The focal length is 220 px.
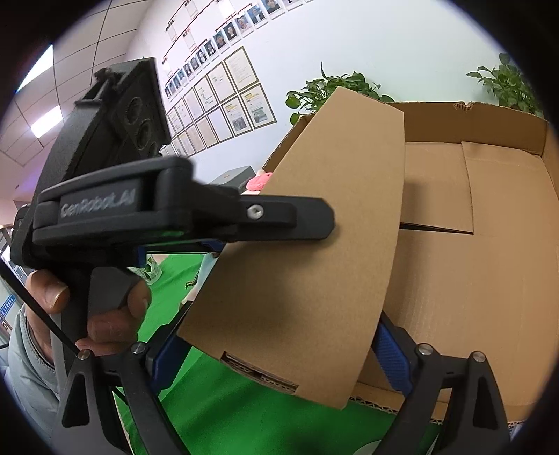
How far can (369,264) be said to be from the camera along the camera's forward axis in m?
0.102

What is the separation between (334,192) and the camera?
0.120 meters

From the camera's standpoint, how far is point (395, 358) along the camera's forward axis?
0.071 m

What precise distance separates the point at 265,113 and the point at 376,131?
1770 mm

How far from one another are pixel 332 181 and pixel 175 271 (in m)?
0.432

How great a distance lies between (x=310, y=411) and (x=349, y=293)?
13.2cm

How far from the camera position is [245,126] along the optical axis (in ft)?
5.984

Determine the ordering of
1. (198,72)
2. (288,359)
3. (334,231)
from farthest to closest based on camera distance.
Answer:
(198,72)
(334,231)
(288,359)

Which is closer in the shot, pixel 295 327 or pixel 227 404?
pixel 295 327

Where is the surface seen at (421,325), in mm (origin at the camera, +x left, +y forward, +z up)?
(-121, 140, -72)

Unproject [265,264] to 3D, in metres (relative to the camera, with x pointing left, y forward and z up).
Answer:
(0.007, 0.101, -0.012)

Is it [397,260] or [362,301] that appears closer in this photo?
[362,301]

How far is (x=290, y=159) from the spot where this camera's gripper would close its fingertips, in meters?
0.088

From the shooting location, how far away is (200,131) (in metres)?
2.215

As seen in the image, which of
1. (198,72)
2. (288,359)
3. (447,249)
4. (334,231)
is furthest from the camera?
(198,72)

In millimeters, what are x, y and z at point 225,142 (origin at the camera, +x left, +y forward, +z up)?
(588, 2122, 1067)

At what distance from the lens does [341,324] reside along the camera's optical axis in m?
0.089

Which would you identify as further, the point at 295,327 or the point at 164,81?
the point at 164,81

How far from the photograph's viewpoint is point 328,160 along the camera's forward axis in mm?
131

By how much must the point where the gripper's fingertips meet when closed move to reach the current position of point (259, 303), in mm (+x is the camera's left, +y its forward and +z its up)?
(10, -36, 8)

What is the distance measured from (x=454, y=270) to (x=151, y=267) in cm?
56.7

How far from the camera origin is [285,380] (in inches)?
3.12

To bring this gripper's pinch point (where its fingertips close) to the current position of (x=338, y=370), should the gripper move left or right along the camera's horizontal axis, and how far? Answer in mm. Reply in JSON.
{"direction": "right", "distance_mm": 25}

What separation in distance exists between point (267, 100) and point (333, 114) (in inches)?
66.99

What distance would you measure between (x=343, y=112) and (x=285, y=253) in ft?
0.461

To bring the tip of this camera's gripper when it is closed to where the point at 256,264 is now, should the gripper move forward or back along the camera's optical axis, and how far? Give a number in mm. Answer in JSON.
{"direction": "back", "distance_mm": 28}

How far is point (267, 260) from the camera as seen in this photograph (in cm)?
10.2
